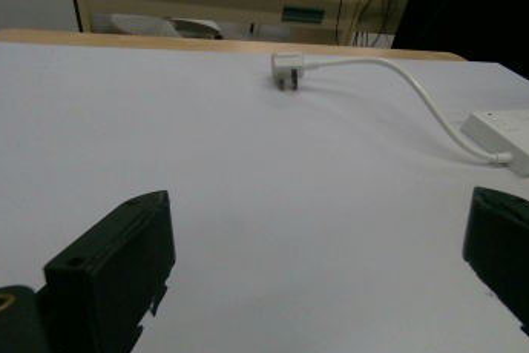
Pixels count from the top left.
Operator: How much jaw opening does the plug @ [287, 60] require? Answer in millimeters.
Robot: 34 millimeters.
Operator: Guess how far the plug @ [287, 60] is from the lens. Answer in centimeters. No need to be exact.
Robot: 36 centimeters.
